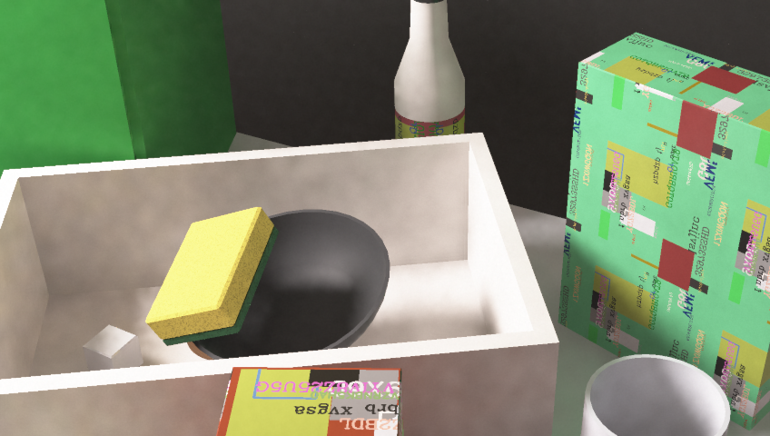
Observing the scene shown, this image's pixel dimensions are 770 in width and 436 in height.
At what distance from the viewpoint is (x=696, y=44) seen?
3.571 feet

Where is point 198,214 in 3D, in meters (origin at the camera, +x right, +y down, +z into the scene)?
(-0.151, -0.003, 0.859)

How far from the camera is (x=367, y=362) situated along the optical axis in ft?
2.091

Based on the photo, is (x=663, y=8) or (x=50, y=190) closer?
(x=50, y=190)

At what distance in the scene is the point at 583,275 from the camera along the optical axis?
79.9cm

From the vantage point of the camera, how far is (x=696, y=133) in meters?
0.669

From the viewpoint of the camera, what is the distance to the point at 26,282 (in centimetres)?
82.3

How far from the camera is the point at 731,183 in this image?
665 millimetres

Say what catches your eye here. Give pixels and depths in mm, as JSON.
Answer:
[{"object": "cube", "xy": [113, 350], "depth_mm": 785}]

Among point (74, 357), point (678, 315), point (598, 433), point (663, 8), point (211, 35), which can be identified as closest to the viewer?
point (598, 433)

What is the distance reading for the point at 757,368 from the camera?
712mm

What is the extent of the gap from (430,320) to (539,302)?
0.184m

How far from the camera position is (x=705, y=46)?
108.6cm

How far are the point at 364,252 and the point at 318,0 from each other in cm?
59.0

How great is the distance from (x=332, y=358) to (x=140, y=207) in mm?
283

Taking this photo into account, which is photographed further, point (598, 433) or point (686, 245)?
point (686, 245)

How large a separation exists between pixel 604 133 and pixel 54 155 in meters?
0.433

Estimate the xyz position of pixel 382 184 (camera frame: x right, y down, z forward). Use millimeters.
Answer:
(-2, -27, 861)
